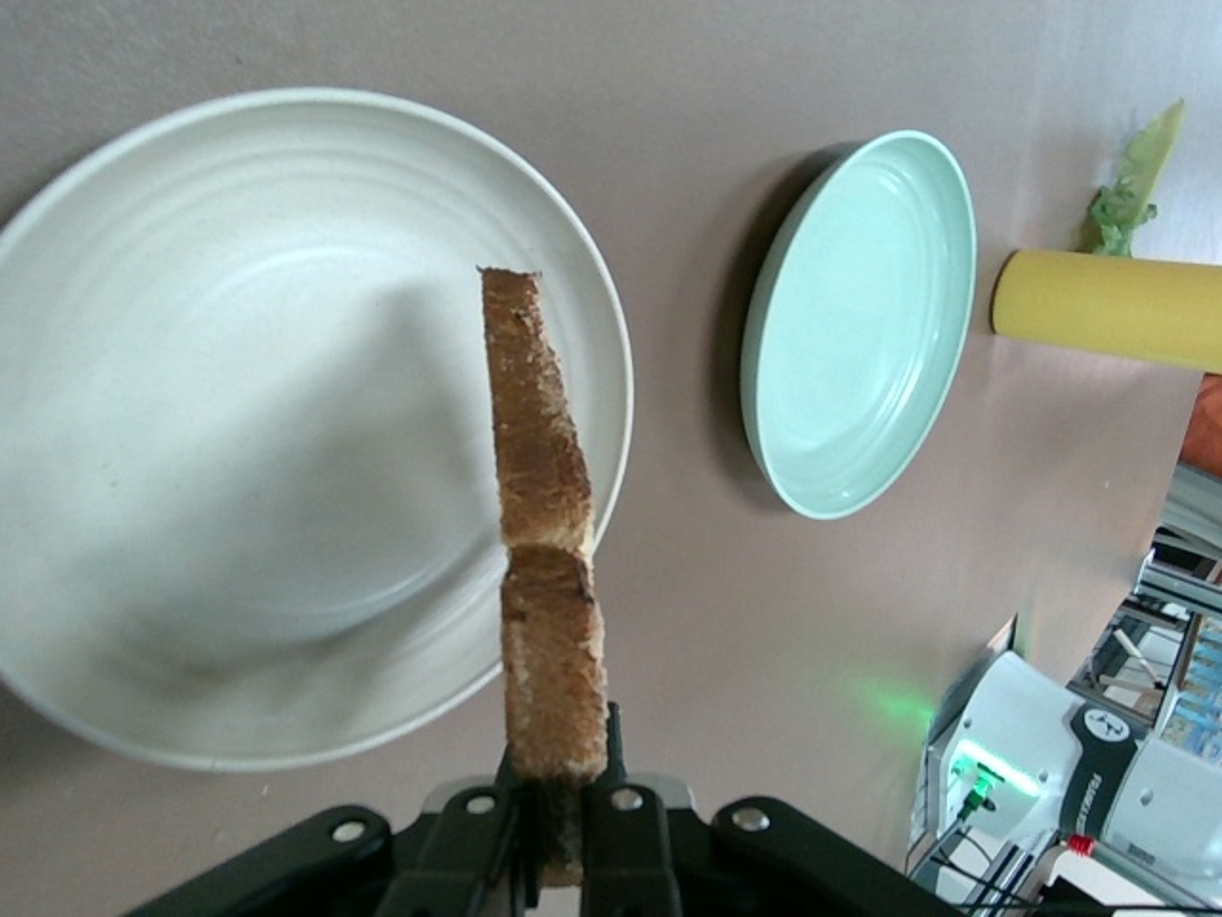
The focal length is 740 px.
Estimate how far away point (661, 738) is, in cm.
41.2
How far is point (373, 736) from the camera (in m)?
0.249
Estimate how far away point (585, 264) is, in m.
0.250
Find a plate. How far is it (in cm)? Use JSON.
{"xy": [252, 553], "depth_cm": 21.6}
